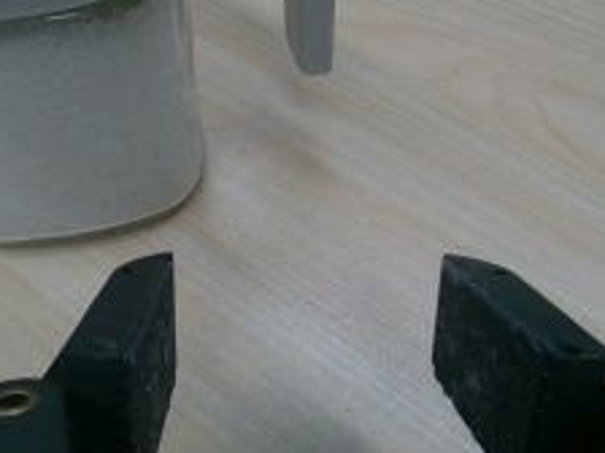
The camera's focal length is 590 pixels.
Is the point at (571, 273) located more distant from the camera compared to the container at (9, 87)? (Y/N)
Y.
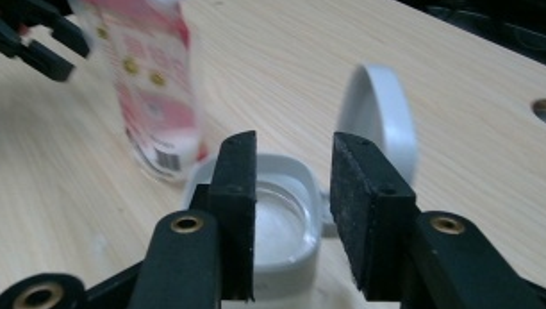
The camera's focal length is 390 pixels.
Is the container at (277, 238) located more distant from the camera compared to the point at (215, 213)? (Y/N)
Y.
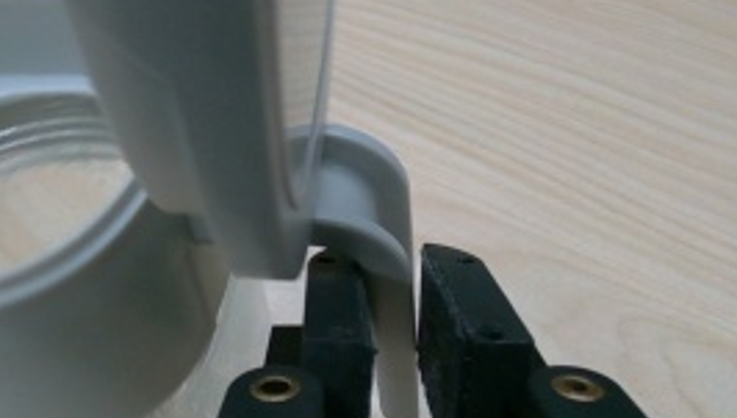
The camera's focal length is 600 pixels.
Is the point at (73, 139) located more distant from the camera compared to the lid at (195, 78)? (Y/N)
Y.
